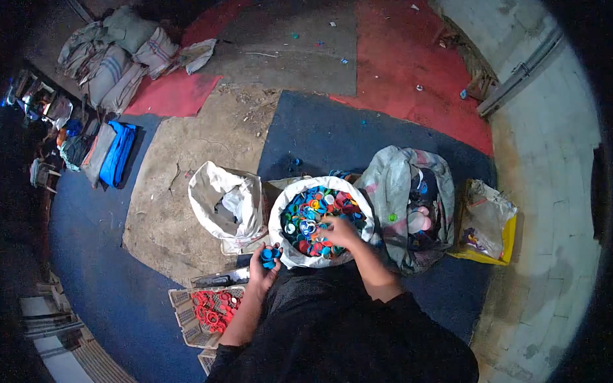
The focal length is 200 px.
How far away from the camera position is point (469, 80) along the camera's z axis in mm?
1686

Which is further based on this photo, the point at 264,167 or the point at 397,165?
the point at 264,167

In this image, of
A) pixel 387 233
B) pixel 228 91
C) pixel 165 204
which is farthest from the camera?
pixel 228 91

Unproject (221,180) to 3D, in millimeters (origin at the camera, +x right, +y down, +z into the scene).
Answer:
(-342, -47, 761)

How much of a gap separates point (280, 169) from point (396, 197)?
3.108ft

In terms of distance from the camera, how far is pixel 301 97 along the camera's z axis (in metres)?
1.602

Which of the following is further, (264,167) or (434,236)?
(264,167)

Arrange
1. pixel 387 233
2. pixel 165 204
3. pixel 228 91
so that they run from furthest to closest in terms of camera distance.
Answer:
pixel 228 91, pixel 165 204, pixel 387 233

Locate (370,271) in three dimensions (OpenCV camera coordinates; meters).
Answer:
(0.162, 0.201, 0.462)

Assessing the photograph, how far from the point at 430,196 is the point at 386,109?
3.560ft

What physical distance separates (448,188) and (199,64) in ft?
7.822

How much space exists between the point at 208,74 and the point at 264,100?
2.550 ft

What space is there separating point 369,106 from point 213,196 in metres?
1.472

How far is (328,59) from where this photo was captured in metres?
1.739

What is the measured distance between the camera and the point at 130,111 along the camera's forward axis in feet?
4.951

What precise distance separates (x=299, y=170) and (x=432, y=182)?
0.953 m

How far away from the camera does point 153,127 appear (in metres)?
1.478

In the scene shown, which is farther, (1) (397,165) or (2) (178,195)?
(2) (178,195)

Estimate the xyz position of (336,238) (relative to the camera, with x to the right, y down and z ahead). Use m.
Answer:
(0.086, 0.132, 0.553)

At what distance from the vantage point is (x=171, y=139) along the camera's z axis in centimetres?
150.5

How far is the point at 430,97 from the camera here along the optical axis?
167.5 centimetres

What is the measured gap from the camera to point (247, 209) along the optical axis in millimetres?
718

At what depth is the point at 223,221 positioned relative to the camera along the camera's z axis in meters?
0.748
